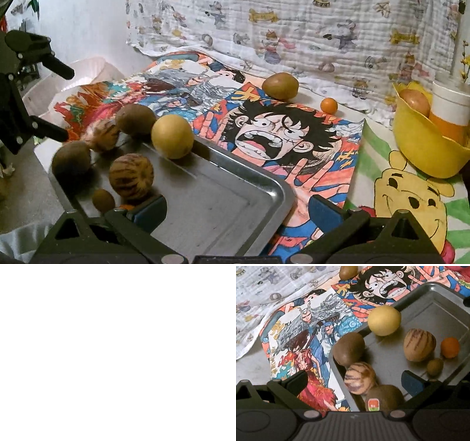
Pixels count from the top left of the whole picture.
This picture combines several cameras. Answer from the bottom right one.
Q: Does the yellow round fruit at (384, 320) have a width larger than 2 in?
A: yes
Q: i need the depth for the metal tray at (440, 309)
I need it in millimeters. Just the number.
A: 266
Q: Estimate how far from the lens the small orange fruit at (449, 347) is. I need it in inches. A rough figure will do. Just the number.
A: 8
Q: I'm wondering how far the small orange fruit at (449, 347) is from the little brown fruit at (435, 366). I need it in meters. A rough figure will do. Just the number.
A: 0.04
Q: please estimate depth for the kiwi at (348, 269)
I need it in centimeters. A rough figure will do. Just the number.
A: 41
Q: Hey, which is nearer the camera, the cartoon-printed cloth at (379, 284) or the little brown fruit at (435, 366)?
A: little brown fruit
